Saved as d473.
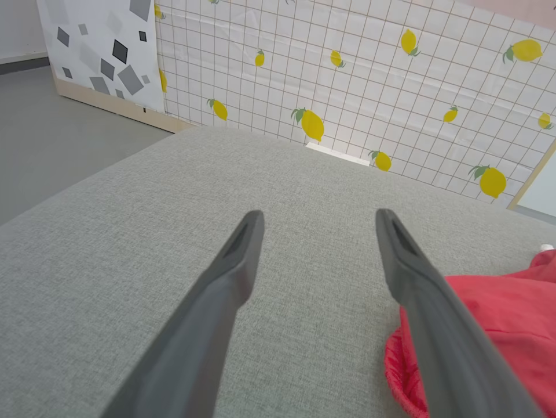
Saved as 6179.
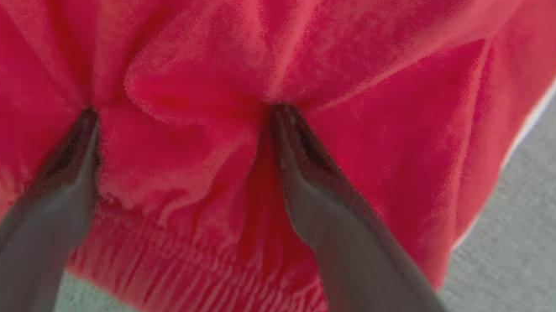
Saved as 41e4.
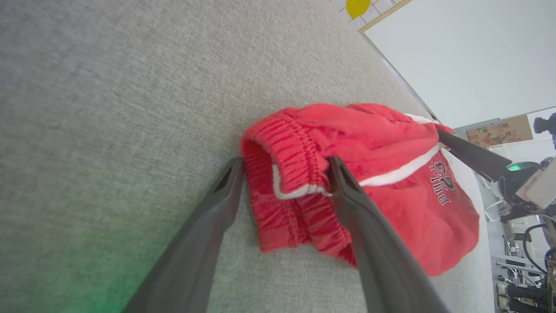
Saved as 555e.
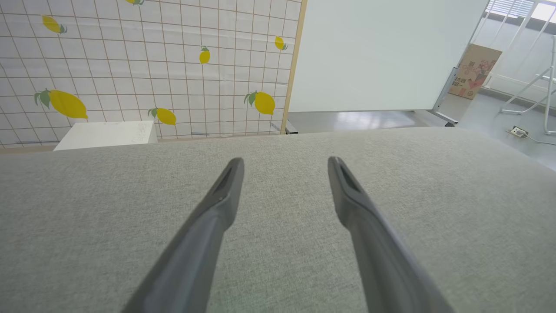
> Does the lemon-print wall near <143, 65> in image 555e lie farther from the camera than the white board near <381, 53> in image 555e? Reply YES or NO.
NO
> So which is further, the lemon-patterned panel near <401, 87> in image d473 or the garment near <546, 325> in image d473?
lemon-patterned panel
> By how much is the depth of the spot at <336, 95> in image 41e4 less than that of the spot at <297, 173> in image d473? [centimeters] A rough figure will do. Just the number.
19
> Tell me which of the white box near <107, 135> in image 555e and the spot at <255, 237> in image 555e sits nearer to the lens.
spot at <255, 237> in image 555e
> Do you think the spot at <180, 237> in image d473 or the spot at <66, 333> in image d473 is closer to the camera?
spot at <66, 333> in image d473
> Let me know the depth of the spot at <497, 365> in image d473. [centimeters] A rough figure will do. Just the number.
5
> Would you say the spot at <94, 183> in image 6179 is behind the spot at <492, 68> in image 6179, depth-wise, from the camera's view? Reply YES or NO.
NO
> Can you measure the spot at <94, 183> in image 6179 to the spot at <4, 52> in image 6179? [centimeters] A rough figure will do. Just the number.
4
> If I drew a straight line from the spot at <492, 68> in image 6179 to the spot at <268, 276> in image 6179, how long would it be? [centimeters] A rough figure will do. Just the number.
8
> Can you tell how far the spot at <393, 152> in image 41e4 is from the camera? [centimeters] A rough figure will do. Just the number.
15
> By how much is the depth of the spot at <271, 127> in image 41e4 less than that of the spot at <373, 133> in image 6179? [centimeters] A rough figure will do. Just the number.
2
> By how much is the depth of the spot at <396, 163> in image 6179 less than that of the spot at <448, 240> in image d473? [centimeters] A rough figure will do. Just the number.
17
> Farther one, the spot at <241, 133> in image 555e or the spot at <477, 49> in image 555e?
spot at <477, 49> in image 555e
